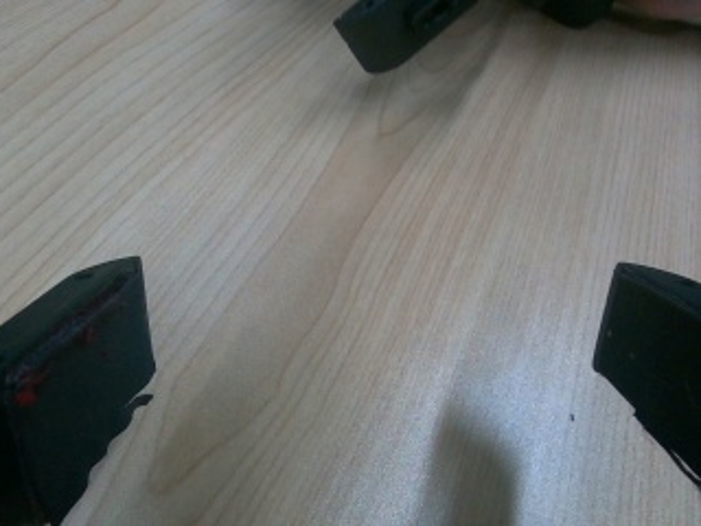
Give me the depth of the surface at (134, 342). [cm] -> 7.8 centimetres
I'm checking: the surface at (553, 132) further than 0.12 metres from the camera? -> yes
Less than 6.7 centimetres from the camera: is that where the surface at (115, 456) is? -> no
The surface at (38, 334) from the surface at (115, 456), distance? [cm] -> 5.6 centimetres
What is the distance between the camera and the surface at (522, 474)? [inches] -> 4.4 inches
